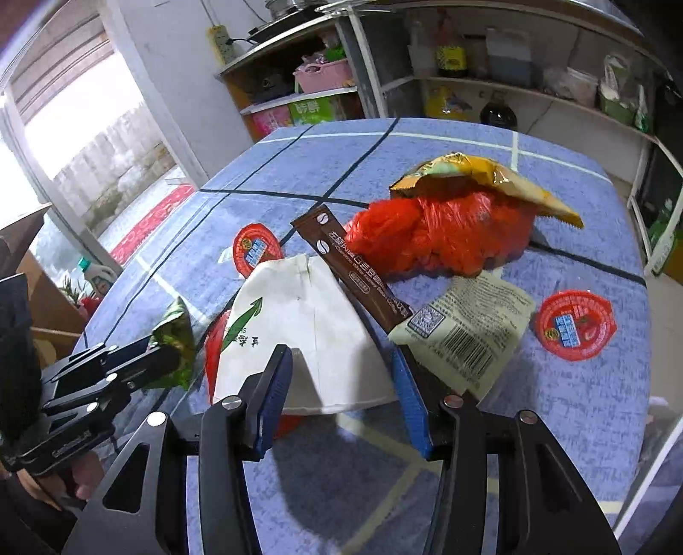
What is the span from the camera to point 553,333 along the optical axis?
0.101 m

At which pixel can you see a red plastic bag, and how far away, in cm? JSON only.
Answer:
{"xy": [444, 235], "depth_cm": 12.6}

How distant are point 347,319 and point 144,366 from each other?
12.5 cm

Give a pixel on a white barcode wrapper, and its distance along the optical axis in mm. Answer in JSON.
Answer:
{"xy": [474, 325], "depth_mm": 118}

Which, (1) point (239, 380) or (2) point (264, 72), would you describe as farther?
(2) point (264, 72)

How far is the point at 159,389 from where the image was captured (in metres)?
0.162

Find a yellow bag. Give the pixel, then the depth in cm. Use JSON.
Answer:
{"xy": [478, 179], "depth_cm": 11.1}

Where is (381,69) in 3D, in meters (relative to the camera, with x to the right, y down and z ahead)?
(0.131, -0.691, 0.614)

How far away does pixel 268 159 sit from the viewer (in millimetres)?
363

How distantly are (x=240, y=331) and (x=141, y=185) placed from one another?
3.907 metres

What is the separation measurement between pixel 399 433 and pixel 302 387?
5.3 cm

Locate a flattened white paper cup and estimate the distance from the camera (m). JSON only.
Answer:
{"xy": [299, 325], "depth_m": 0.128}

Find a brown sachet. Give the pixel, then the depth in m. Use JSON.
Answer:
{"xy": [354, 269], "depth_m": 0.137}

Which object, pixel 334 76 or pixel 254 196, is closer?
pixel 254 196

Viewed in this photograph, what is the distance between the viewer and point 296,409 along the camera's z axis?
0.372ft

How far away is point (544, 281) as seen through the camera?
0.131 meters

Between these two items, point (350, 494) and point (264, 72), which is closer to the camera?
point (350, 494)

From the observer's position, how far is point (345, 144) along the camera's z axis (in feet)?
1.042

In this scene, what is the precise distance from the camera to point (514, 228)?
0.393 ft

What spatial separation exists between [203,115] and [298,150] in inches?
37.76

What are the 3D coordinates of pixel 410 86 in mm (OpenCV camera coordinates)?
(274, -779, 777)

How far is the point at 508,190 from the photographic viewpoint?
0.352 ft

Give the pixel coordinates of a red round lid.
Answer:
(574, 325)
